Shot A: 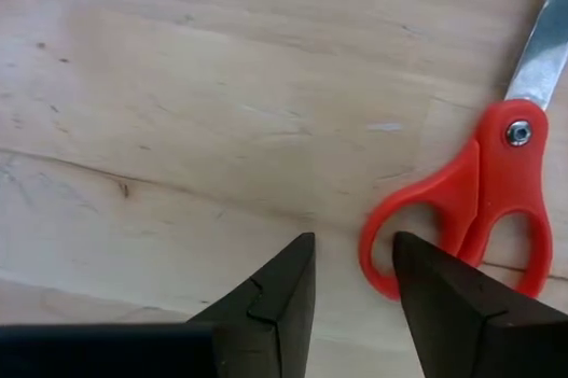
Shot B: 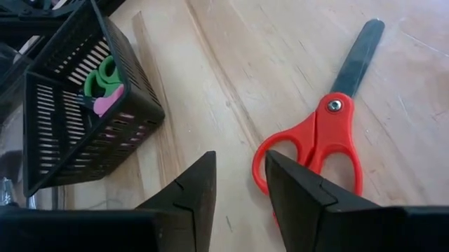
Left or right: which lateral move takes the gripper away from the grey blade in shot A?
left
